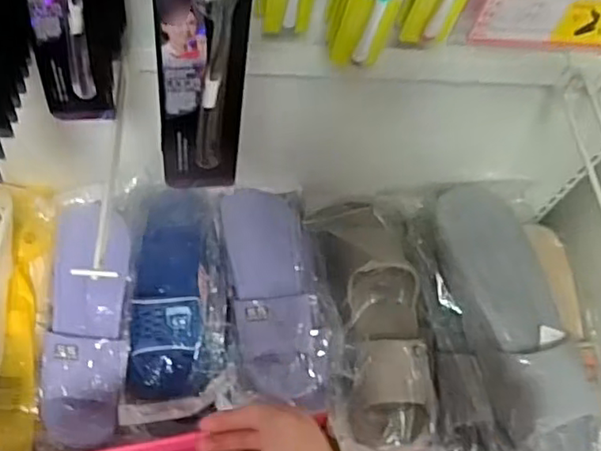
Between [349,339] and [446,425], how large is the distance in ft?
0.569

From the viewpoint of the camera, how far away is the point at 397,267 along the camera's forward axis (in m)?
0.912

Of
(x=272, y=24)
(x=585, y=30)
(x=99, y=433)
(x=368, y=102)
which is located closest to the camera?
(x=585, y=30)

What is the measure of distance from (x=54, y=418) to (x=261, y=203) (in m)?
0.428

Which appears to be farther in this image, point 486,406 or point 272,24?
point 486,406

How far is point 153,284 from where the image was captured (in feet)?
2.649

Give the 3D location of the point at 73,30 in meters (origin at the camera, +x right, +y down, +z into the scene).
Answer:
(-0.174, -0.150, 0.462)

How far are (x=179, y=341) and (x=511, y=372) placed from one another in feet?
1.384

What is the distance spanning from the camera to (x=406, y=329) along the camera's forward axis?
922 millimetres

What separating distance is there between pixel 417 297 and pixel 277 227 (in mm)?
223

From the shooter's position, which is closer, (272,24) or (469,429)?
(272,24)

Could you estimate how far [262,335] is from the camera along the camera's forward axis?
83.7 cm

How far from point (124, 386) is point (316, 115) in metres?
0.469

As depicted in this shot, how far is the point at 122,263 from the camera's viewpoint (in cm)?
82.8

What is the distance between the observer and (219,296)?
2.814 feet

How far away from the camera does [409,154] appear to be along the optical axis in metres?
0.958

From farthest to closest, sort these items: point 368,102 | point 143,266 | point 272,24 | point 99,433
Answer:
point 368,102, point 143,266, point 99,433, point 272,24

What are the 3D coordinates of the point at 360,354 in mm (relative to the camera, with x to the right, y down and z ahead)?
(78, 179, 861)

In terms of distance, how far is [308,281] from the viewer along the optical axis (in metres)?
0.904

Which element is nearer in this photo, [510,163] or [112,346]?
[112,346]

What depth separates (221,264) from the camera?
0.878 m

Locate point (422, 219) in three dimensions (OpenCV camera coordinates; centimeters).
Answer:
(17.2, -0.4, 97.5)

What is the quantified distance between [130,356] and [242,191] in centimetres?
30.8
